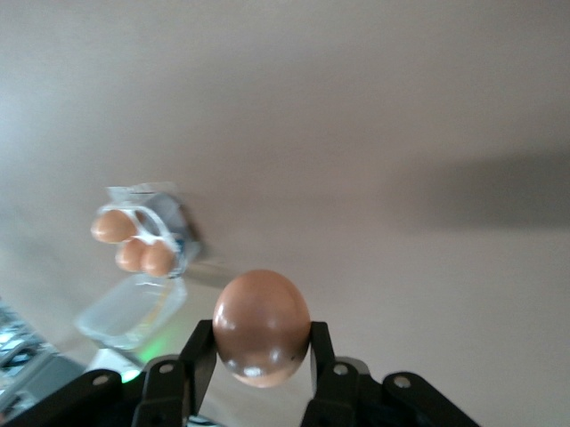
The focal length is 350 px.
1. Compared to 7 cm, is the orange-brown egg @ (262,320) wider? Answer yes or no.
no
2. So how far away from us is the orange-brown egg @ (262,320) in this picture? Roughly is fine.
14 cm
